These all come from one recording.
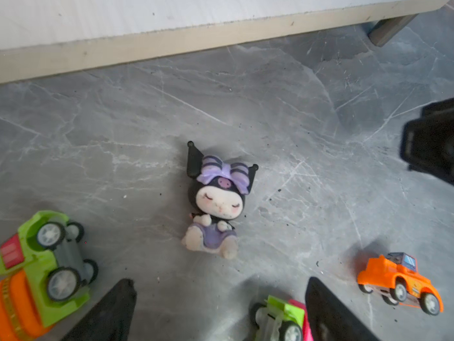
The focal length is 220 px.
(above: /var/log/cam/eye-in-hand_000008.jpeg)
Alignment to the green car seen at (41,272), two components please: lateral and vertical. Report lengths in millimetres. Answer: left by 80 mm, up by 3 mm
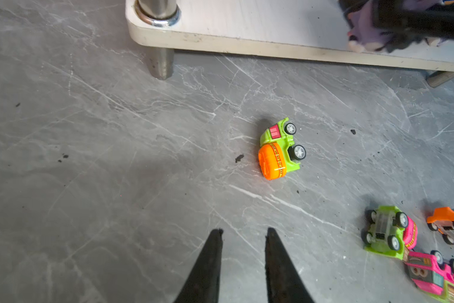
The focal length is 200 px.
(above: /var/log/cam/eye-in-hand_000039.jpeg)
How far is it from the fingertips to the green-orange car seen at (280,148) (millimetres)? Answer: 98 mm
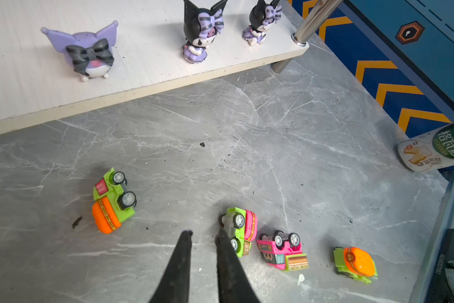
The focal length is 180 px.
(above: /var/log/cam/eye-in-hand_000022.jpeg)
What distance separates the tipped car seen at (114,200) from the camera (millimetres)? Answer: 173 mm
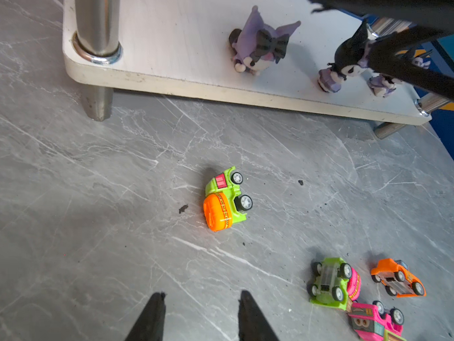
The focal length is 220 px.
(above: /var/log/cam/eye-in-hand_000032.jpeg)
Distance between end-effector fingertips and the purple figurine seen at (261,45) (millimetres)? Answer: 169 mm
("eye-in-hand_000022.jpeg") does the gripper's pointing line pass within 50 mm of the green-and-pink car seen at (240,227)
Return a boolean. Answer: false
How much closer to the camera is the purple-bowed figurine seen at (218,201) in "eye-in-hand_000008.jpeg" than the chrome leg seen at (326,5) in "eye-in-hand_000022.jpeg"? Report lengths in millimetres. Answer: 155 mm
